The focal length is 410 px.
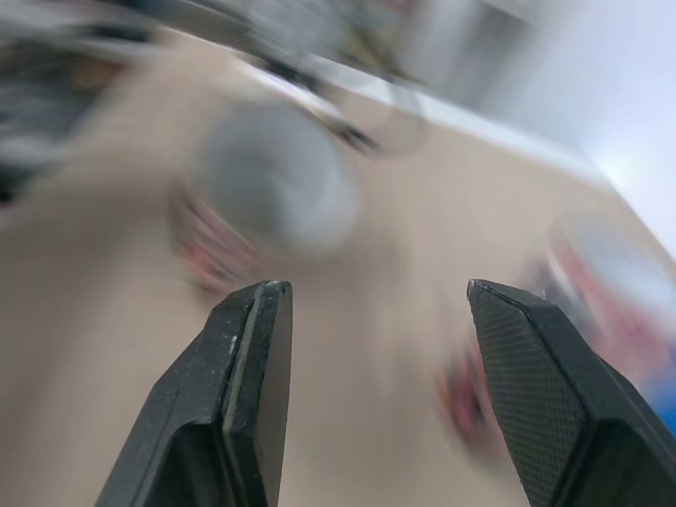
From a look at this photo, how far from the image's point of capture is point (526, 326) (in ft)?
0.238

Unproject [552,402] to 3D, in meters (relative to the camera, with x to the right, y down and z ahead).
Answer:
(0.033, 0.023, 0.064)

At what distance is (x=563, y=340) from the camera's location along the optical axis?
2.70 inches

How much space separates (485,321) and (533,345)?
24mm

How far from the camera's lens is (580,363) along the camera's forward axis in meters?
0.064

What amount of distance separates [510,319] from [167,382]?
0.201 feet

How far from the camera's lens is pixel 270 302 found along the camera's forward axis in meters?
0.078

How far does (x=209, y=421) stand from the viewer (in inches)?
2.20

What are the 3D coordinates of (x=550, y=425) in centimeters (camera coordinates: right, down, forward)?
(3.3, 2.7, 6.5)

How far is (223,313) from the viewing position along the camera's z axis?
0.075m

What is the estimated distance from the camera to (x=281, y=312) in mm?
81

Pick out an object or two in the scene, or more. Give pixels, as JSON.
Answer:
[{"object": "held tube", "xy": [269, 194]}]

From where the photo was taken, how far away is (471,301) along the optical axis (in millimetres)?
106
